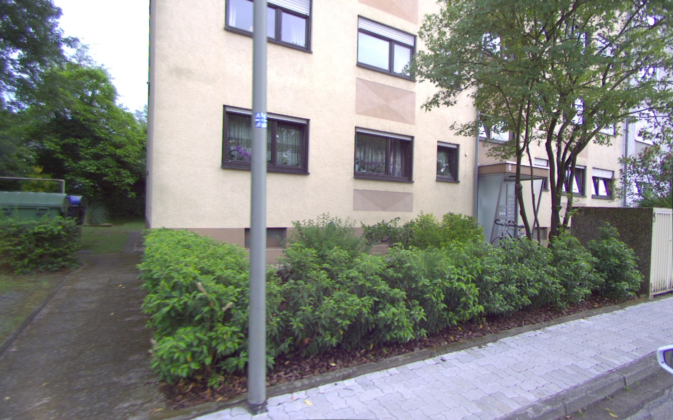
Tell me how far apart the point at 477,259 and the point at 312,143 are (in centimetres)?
515

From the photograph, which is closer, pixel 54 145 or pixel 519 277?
pixel 519 277

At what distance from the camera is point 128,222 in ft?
68.9

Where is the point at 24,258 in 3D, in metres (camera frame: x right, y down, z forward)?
(-5.75, 0.81, 6.30)

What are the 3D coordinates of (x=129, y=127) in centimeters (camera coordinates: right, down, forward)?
(-1467, -575, 2418)

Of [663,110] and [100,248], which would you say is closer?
[663,110]

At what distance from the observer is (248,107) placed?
229cm

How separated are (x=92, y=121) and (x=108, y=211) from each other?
5748mm

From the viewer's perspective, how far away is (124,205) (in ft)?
77.3

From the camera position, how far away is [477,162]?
436 inches

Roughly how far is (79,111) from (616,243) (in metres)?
27.7

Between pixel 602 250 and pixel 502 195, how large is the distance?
260 inches

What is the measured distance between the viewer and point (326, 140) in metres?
8.30

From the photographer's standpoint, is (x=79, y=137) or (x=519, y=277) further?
(x=79, y=137)

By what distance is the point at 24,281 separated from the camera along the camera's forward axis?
5.67 meters

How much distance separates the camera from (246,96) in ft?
7.53

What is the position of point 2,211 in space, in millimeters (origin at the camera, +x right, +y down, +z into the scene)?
(-6535, -10, 6706)

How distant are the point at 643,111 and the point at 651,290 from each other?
10.6ft

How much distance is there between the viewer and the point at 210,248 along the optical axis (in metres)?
3.89

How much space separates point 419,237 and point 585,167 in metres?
12.1

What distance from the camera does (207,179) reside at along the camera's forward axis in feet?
22.9

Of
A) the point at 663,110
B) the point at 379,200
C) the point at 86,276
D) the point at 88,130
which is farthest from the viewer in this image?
the point at 88,130

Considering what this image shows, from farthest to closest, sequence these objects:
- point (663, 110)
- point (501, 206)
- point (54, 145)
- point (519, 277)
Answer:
point (54, 145) > point (501, 206) > point (663, 110) > point (519, 277)
